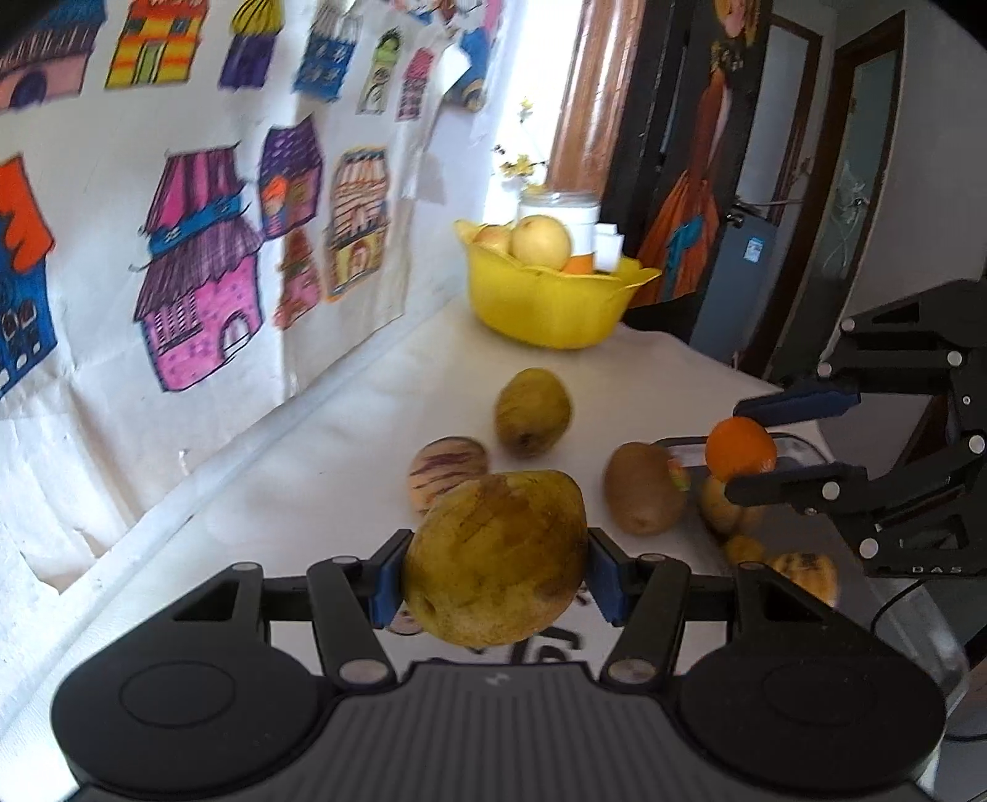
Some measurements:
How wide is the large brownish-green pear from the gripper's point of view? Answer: Roughly 5.1 cm
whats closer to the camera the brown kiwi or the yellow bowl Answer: The brown kiwi
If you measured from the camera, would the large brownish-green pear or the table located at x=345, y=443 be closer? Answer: The large brownish-green pear
